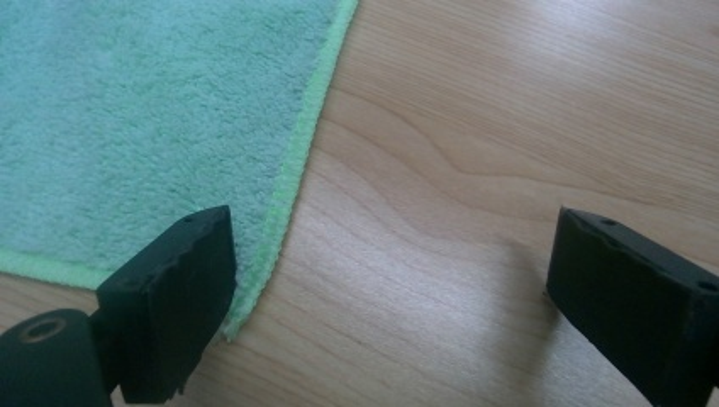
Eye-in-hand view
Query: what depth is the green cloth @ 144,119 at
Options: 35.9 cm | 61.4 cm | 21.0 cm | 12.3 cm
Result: 12.3 cm
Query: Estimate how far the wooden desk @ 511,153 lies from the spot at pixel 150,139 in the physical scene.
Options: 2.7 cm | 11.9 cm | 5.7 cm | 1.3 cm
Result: 11.9 cm
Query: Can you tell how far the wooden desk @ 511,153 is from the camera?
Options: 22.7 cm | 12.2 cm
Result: 12.2 cm
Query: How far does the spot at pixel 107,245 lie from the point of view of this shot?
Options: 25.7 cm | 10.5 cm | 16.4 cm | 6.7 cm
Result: 10.5 cm
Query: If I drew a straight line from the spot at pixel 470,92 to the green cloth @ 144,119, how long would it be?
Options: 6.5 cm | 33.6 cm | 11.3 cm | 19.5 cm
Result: 11.3 cm
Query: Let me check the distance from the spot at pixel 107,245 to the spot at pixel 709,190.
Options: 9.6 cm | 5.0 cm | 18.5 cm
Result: 18.5 cm
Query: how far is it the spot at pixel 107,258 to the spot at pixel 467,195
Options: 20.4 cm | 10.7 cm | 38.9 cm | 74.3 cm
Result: 10.7 cm
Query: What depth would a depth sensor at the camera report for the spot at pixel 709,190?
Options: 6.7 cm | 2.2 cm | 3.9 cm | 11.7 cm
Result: 11.7 cm
